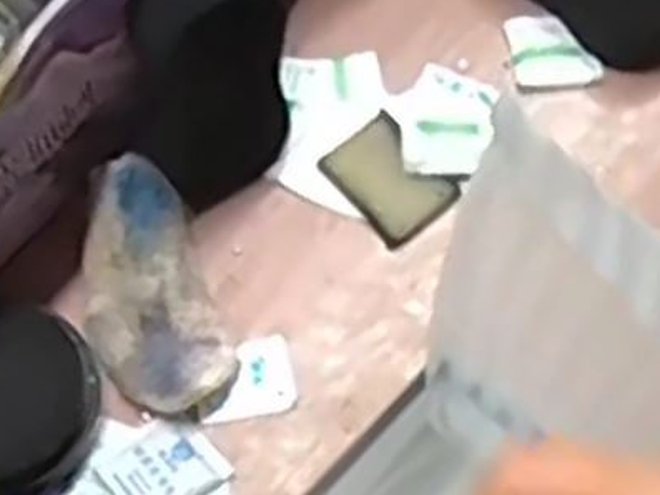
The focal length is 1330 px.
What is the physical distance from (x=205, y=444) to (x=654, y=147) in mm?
265

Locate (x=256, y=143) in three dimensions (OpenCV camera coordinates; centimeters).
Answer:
(-3.6, -5.0, 64.8)

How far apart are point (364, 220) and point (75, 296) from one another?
146 millimetres

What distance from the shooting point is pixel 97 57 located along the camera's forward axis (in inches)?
23.20

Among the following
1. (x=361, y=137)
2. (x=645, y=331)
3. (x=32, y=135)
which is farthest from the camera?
(x=361, y=137)

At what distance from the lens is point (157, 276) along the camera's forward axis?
61.7cm

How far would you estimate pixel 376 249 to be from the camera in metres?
0.649

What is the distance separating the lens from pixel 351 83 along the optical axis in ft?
2.256

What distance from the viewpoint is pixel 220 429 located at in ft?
1.997

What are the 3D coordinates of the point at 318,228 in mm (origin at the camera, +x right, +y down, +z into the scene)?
(-6, -9, 653)

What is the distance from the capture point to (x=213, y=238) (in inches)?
25.97

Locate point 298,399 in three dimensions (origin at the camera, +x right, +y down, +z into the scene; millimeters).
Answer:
(-15, 71, 617)

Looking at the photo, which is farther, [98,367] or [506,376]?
[98,367]

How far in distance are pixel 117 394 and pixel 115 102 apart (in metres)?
0.135

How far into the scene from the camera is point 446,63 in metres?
0.697

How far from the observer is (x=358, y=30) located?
0.722 m

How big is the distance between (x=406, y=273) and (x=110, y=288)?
141 millimetres

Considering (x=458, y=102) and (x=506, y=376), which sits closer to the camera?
(x=506, y=376)

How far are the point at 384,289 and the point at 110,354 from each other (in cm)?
13.4

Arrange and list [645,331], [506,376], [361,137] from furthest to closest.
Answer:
1. [361,137]
2. [506,376]
3. [645,331]

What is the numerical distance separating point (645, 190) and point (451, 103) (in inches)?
4.14

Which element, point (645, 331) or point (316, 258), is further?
point (316, 258)

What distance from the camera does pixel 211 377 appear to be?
1.974ft
